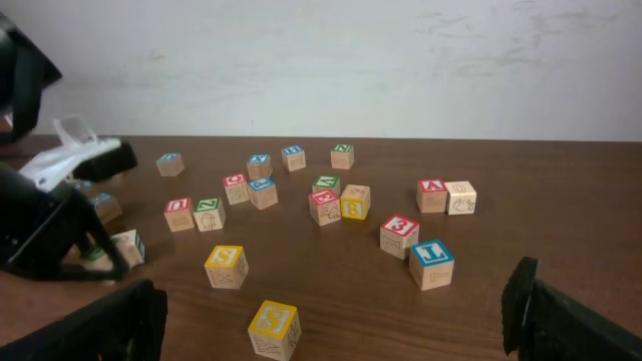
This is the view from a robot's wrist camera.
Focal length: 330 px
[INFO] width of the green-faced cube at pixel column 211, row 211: 37 mm.
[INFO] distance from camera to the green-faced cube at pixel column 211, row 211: 405 mm.
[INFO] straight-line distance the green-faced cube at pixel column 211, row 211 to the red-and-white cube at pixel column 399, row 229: 228 mm.
